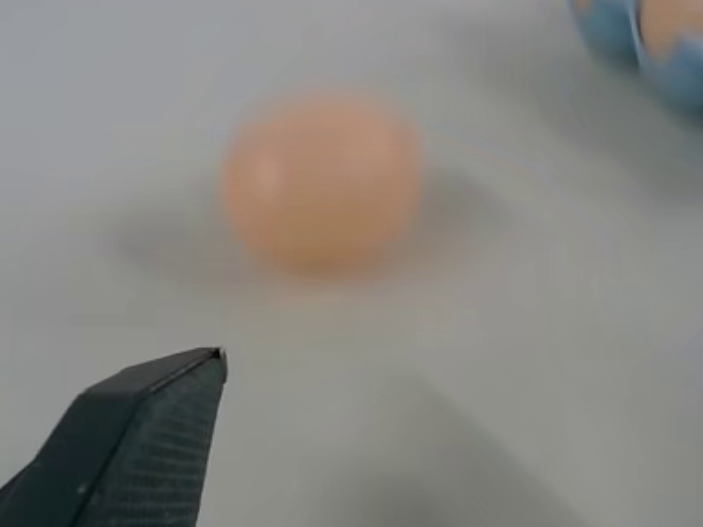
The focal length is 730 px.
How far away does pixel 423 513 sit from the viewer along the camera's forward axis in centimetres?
12.8

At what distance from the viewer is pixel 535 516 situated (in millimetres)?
127

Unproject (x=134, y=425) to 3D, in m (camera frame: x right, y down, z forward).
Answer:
(-0.021, 0.016, 0.072)

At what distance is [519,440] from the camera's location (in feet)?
0.465

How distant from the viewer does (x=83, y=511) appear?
0.062 m

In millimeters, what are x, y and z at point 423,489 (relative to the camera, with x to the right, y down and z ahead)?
(13, 42, 132)

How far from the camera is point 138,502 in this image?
0.071m

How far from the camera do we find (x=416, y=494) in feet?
0.429

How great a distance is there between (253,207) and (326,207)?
0.055 feet

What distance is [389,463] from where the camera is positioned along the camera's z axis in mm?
136

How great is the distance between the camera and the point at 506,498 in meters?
0.131

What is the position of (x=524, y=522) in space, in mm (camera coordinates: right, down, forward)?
(31, 47, 126)

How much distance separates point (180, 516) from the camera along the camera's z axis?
83mm
